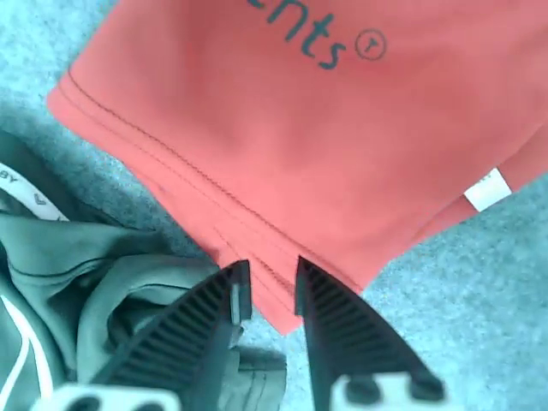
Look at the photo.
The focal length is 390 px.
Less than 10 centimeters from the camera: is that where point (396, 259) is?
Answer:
no
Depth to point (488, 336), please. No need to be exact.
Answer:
Estimated at 20 centimeters.
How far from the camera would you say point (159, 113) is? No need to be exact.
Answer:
14 centimeters.
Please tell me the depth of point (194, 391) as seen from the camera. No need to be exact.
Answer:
8 centimeters or so.
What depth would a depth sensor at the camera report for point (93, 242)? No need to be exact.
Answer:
Point (93, 242) sits about 15 centimeters away.
